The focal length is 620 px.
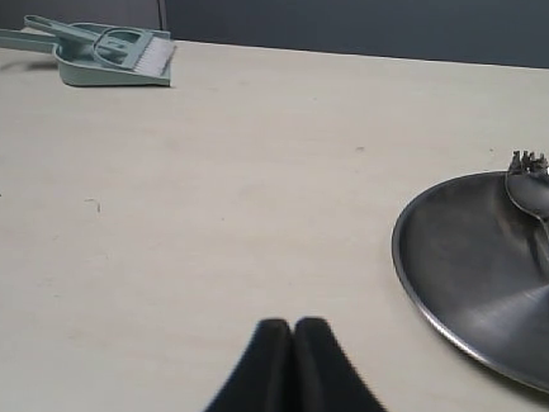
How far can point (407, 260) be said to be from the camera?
1.265 feet

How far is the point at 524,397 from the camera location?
319mm

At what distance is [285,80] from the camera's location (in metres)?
0.620

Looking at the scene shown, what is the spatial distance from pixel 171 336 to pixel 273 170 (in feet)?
0.587

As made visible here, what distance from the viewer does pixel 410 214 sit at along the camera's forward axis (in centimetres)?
41.6

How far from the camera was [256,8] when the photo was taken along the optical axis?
0.923 meters

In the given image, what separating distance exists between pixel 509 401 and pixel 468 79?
38.9cm

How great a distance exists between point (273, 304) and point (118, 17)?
832 mm

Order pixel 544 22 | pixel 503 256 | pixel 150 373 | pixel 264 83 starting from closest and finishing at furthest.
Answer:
1. pixel 150 373
2. pixel 503 256
3. pixel 264 83
4. pixel 544 22

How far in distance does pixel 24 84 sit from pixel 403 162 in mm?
368

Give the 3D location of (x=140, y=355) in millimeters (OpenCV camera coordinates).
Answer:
(-72, 80, 338)

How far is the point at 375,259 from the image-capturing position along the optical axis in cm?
40.3

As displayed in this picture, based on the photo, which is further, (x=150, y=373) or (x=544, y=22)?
(x=544, y=22)

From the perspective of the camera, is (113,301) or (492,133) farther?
(492,133)

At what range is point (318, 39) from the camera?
0.921 meters

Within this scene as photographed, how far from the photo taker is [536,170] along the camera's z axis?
0.432 metres

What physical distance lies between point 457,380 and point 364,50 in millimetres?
668

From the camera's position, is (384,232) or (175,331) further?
(384,232)

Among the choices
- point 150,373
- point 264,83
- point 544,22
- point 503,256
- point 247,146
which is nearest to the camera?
point 150,373

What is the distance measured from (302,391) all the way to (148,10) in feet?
3.403

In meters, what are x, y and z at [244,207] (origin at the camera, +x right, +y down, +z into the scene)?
(-0.022, 0.001, 0.446)

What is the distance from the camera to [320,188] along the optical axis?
1.535ft

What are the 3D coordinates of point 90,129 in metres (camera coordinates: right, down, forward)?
(-0.156, -0.065, 0.535)
